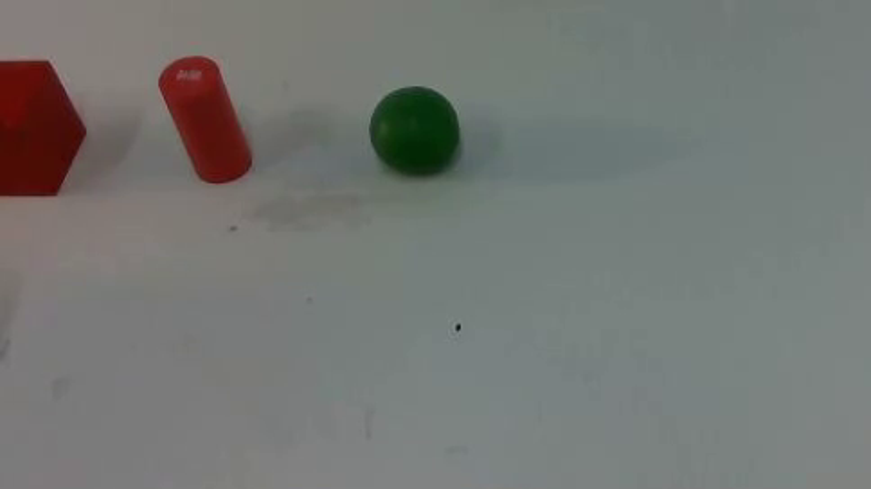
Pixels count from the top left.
[request] Can you estimate how wide the ball actually is, in centimetres? Round it. Reply in plain English.
[reply] The estimated width of the ball is 4 centimeters.
[request] Edge to edge, how wide is the cylinder, in centimetres? Round it. Reply in plain English.
[reply] The real width of the cylinder is roughly 3 centimeters.
[request] Along whichever side is longest, how long is the cylinder, in centimetres? Round it. Reply in plain English.
[reply] End to end, the cylinder spans about 6 centimeters.
[request] what is distance of the cylinder to the camera
(Unit: centimetres) Round it. Reply in plain English.
[reply] The distance from the camera to the cylinder is 51 centimeters.
